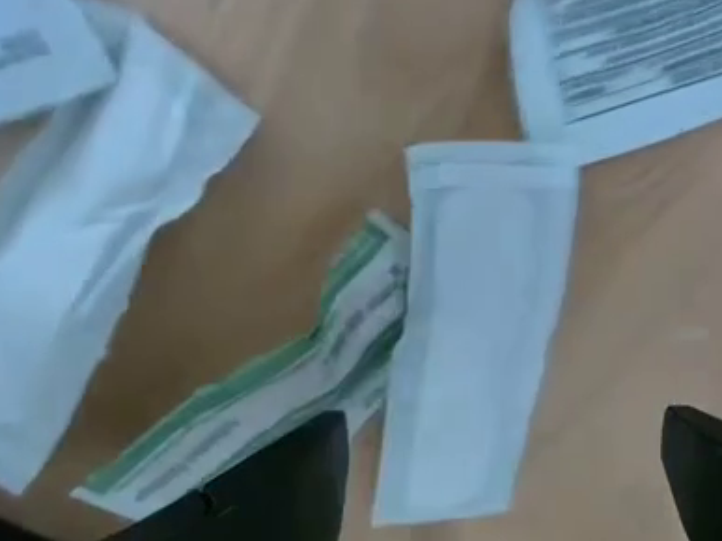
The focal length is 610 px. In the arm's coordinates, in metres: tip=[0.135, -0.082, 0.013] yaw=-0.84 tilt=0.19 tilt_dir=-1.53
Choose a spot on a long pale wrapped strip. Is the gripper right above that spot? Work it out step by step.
Long pale wrapped strip: at (469, 357)
Spot straight below the gripper: (482, 378)
Gap right in the picture: about -0.003 m
Gap up in the picture: about 0.005 m
Picture right, in the arm's axes = (cos(yaw), sin(yaw)) = (cos(-0.84), sin(-0.84)) = (0.667, -0.745)
Picture up, in the arm's axes = (-sin(yaw), cos(yaw)) = (0.745, 0.667)
Move = gap right * picture right + gap up * picture up = -0.003 * (0.667, -0.745) + 0.005 * (0.745, 0.667) = (0.002, 0.006) m
Goal = tip + move = (0.135, -0.082) + (0.002, 0.006) = (0.137, -0.076) m
Length of the move = sqrt(0.002^2 + 0.006^2) = 0.006 m
Lined up (within 0.02 m)? 0.006 < 0.02, so yes
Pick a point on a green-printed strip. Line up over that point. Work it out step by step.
Green-printed strip: at (256, 402)
Spot straight below the gripper: (482, 378)
Gap right in the picture: about -0.047 m
Gap up in the picture: about -0.003 m
Picture right, in the arm's axes = (cos(yaw), sin(yaw)) = (cos(-0.84), sin(-0.84)) = (0.667, -0.745)
Picture up, in the arm's axes = (-sin(yaw), cos(yaw)) = (0.745, 0.667)
Move = gap right * picture right + gap up * picture up = -0.047 * (0.667, -0.745) + (-0.003) * (0.745, 0.667) = (-0.034, 0.033) m
Goal = tip + move = (0.135, -0.082) + (-0.034, 0.033) = (0.101, -0.049) m
Length of the move = sqrt((-0.034)^2 + 0.033^2) = 0.047 m
Lined up before the move (within 0.02 m)? 0.047 >= 0.02, so no
